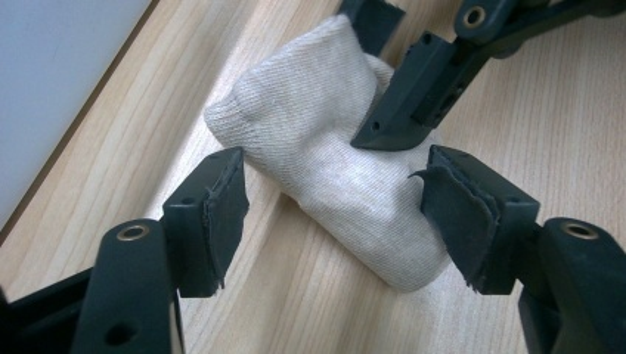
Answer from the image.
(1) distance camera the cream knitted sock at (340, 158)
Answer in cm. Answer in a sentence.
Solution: Relative to the camera, the cream knitted sock at (340, 158) sits at a depth of 10.6 cm.
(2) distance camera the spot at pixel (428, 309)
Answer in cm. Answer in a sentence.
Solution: Relative to the camera, the spot at pixel (428, 309) sits at a depth of 11.1 cm.
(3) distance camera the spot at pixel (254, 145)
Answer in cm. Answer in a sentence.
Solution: Relative to the camera, the spot at pixel (254, 145) sits at a depth of 9.2 cm.
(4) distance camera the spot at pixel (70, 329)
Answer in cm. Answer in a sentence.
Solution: Relative to the camera, the spot at pixel (70, 329) sits at a depth of 5.6 cm.
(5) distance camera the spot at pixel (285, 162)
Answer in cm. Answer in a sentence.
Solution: Relative to the camera, the spot at pixel (285, 162) sits at a depth of 9.9 cm.
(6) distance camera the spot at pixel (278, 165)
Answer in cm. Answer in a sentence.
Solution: Relative to the camera, the spot at pixel (278, 165) sits at a depth of 9.9 cm.
